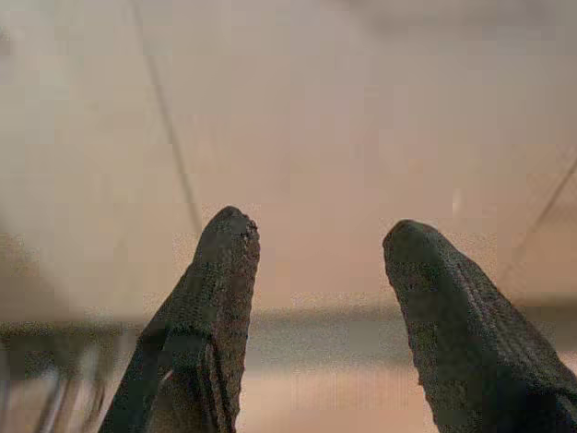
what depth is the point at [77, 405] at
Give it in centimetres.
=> Approx. 80.1 cm
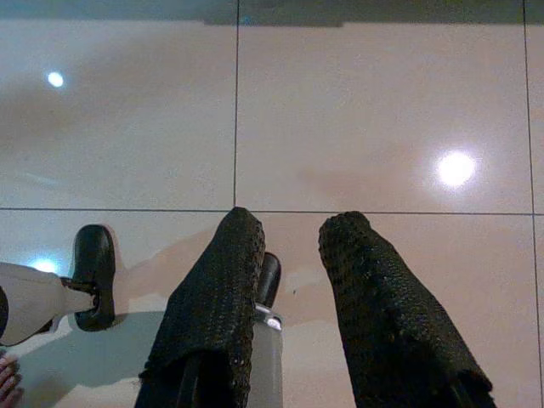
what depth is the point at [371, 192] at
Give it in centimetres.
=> Approx. 66.2 cm
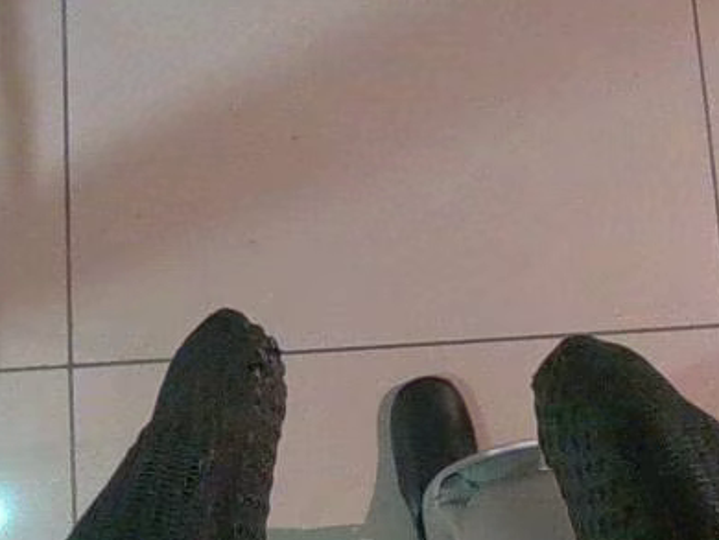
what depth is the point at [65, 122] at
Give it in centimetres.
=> Approx. 68.9 cm
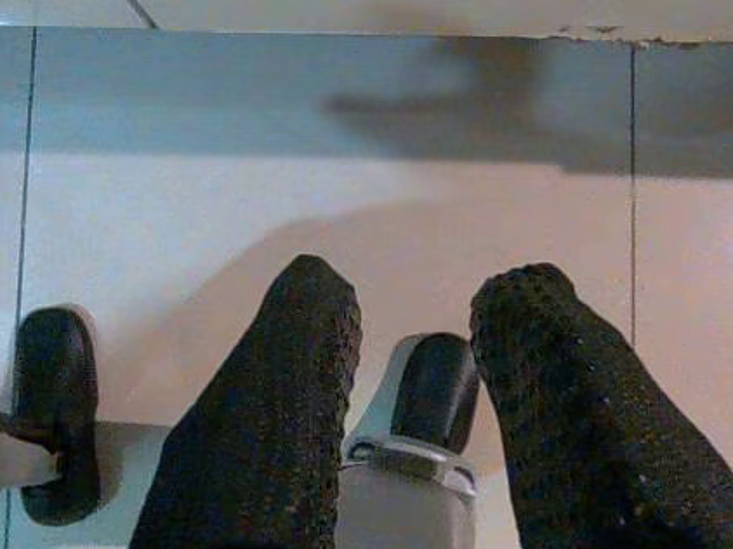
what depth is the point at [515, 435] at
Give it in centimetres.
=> Approx. 8.9 cm
